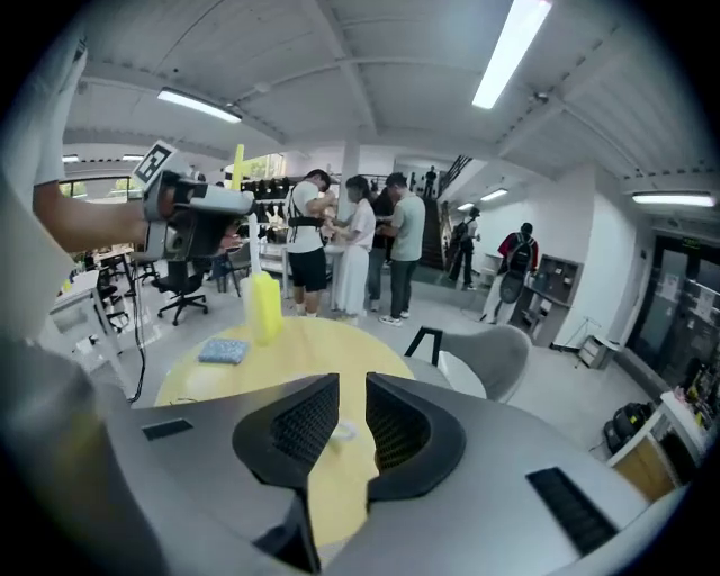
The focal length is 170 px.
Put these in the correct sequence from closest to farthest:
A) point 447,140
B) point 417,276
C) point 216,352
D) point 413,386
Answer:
point 413,386 → point 216,352 → point 447,140 → point 417,276

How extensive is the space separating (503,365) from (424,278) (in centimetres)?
297.2

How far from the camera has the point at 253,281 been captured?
17.9cm

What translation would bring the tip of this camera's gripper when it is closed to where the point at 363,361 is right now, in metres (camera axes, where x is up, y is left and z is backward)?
(-0.139, -0.023, -0.327)

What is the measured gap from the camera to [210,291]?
2.161 m

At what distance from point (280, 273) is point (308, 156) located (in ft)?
12.286

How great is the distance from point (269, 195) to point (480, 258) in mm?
4919

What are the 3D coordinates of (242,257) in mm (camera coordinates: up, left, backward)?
(452, 1595, -2075)

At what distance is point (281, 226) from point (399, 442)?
3.265 metres

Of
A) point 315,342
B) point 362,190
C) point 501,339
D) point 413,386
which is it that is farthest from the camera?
point 362,190

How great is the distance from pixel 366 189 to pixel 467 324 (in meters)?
2.251

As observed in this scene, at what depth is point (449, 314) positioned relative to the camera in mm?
2498

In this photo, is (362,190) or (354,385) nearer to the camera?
(354,385)

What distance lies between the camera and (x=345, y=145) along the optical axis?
2490 millimetres

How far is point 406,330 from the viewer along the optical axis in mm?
1965

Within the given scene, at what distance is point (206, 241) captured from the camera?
18.3 cm

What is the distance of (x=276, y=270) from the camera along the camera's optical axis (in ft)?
10.149

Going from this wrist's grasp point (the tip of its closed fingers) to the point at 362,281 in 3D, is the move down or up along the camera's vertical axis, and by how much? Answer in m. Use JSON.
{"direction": "up", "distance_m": 0.131}

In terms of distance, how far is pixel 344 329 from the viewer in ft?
1.874

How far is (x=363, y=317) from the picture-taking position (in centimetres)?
211.8

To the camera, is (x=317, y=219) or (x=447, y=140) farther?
(x=447, y=140)

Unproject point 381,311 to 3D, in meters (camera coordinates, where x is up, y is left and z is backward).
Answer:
(-0.299, -0.337, -2.346)

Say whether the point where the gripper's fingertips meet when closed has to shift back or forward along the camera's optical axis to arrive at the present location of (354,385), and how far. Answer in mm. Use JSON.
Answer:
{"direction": "forward", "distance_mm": 250}

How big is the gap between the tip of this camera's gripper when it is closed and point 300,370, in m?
0.331

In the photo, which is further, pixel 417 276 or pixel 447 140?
pixel 417 276

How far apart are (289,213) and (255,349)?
54.15 inches

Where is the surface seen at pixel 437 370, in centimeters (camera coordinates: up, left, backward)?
(-42.2, -41.2, -79.1)
